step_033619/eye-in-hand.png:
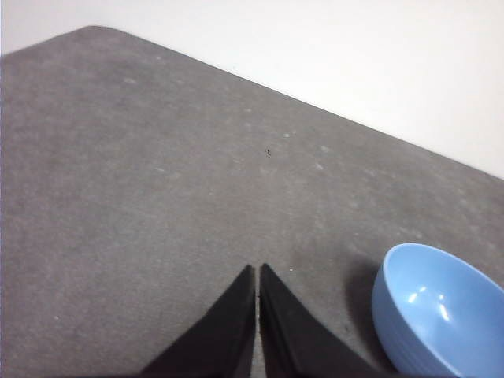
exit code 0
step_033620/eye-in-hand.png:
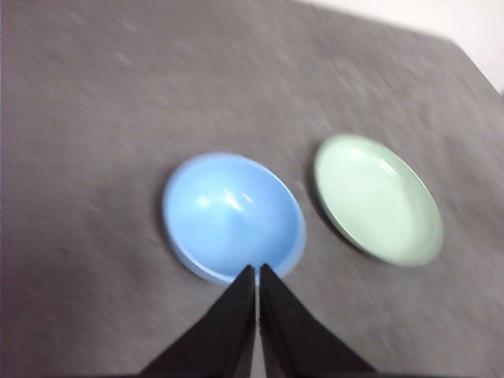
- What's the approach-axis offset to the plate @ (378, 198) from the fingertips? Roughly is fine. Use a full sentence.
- Projected onto the approach axis, the distance from the fingertips to the plate @ (378, 198) comes to 37 cm.
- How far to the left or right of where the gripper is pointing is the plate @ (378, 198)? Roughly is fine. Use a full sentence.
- The left/right gap between the gripper fingers and the plate @ (378, 198) measures 17 cm to the right.
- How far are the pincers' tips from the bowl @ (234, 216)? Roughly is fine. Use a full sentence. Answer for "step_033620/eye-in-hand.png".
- The bowl @ (234, 216) lies roughly 26 cm from the fingertips.
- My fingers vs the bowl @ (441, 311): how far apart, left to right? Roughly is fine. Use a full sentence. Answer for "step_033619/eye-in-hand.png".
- The lateral shift required before the jaws line up with the bowl @ (441, 311) is 16 cm to the right.
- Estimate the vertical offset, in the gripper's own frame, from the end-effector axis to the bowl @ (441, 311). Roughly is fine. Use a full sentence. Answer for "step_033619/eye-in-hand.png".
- Looking through the wrist camera, the vertical separation between the gripper's forward line and the bowl @ (441, 311) is 14 cm down.
